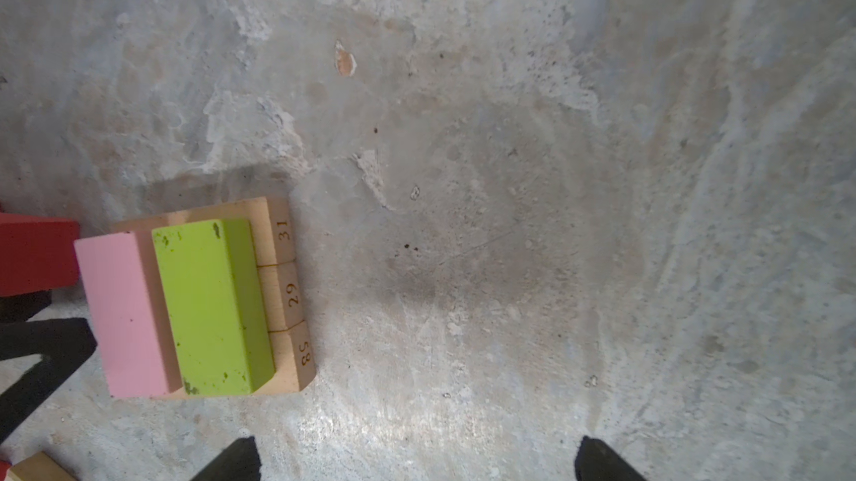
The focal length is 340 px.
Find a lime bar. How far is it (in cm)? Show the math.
Position in the image: (206, 251)
Edges: (199, 221), (229, 394)
Apparent size = sqrt((229 - 199)^2 + (394 - 221)^2) = 176 px
True size ≈ 6.0 cm
Distance = focal length * true size / apparent size = 340 * 6.0 / 176 = 11.6 cm
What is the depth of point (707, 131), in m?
0.112
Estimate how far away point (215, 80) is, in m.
0.142
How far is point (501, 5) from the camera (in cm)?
11.9
